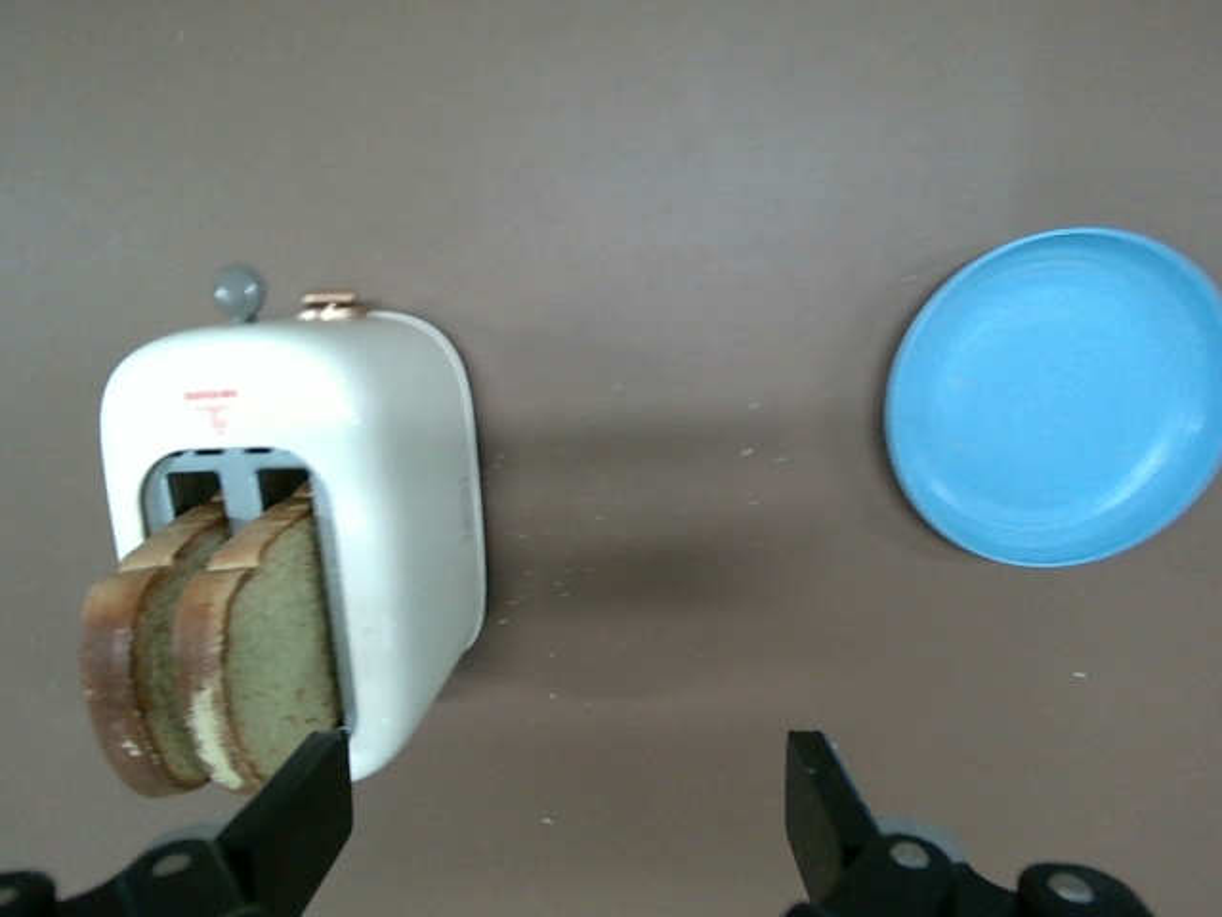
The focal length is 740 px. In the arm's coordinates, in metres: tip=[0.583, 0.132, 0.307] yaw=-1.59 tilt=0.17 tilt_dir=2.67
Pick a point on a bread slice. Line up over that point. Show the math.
Bread slice: pixel (128, 602)
Where the gripper would land: (637, 443)
Offset right in the picture ≈ -0.180 m
Offset up in the picture ≈ -0.010 m
Picture right, in the arm's axes = (cos(yaw), sin(yaw)) = (cos(-1.59), sin(-1.59)) = (-0.019, -1.000)
Picture up, in the arm's axes = (-sin(yaw), cos(yaw)) = (1.000, -0.019)
Move = offset right × picture right + offset up × picture up = -0.180 × (-0.019, -1.000) + (-0.010) × (1.000, -0.019) = (-0.007, 0.180) m
Target = tip + move = (0.583, 0.132) + (-0.007, 0.180) = (0.576, 0.312) m
Distance to move = √((-0.007)² + 0.180²) = 0.180 m
Lined up to begin with (within 0.02 m)? 0.180 ≥ 0.02, so no
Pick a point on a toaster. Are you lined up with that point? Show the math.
Toaster: pixel (340, 400)
Where the gripper would land: (637, 443)
Offset right in the picture ≈ -0.116 m
Offset up in the picture ≈ 0.056 m
Picture right, in the arm's axes = (cos(yaw), sin(yaw)) = (cos(-1.59), sin(-1.59)) = (-0.019, -1.000)
Picture up, in the arm's axes = (-sin(yaw), cos(yaw)) = (1.000, -0.019)
Move = offset right × picture right + offset up × picture up = -0.116 × (-0.019, -1.000) + 0.056 × (1.000, -0.019) = (0.058, 0.115) m
Target = tip + move = (0.583, 0.132) + (0.058, 0.115) = (0.641, 0.247) m
Distance to move = √(0.058² + 0.115²) = 0.129 m
Lined up (within 0.02 m)? 0.129 ≥ 0.02, so no
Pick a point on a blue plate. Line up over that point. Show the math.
Blue plate: pixel (1054, 390)
Where the gripper would land: (637, 443)
Offset right in the picture ≈ 0.252 m
Offset up in the picture ≈ 0.032 m
Picture right, in the arm's axes = (cos(yaw), sin(yaw)) = (cos(-1.59), sin(-1.59)) = (-0.019, -1.000)
Picture up, in the arm's axes = (-sin(yaw), cos(yaw)) = (1.000, -0.019)
Move = offset right × picture right + offset up × picture up = 0.252 × (-0.019, -1.000) + 0.032 × (1.000, -0.019) = (0.027, -0.253) m
Target = tip + move = (0.583, 0.132) + (0.027, -0.253) = (0.610, -0.121) m
Distance to move = √(0.027² + (-0.253)²) = 0.254 m
Lined up to begin with (within 0.02 m)? 0.254 ≥ 0.02, so no
